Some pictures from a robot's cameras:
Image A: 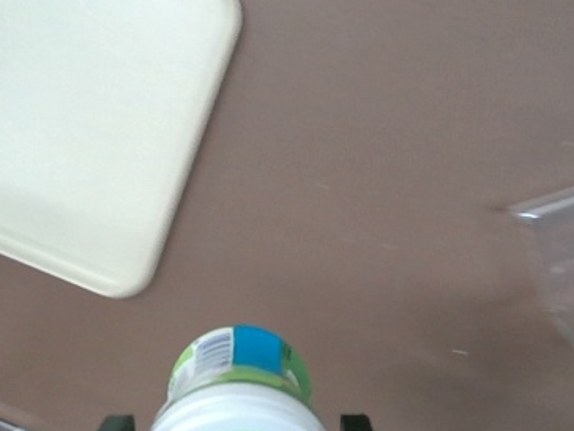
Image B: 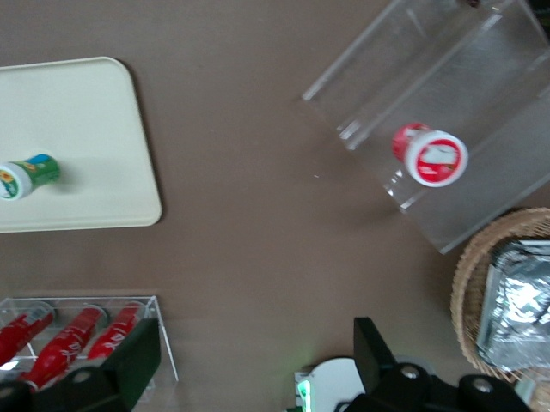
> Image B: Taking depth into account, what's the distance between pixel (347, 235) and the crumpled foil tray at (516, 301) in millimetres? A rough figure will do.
282 millimeters.
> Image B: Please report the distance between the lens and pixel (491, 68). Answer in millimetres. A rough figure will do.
431 millimeters.
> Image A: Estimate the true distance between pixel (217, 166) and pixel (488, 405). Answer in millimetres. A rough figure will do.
297 millimeters.
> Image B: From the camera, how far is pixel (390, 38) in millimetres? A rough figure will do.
438 millimeters.
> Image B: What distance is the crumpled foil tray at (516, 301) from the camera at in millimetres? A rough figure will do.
518 millimeters.
